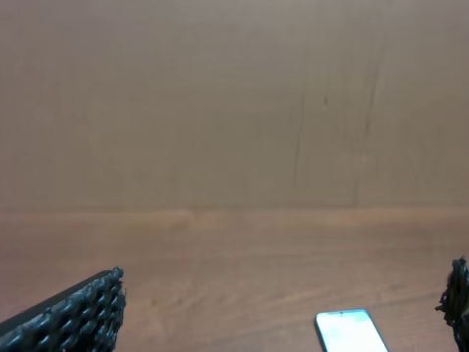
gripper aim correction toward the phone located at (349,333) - Right 9.3 cm; down 28.1 cm
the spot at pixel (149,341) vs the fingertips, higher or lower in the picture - Lower
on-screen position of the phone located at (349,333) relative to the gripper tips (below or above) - Below
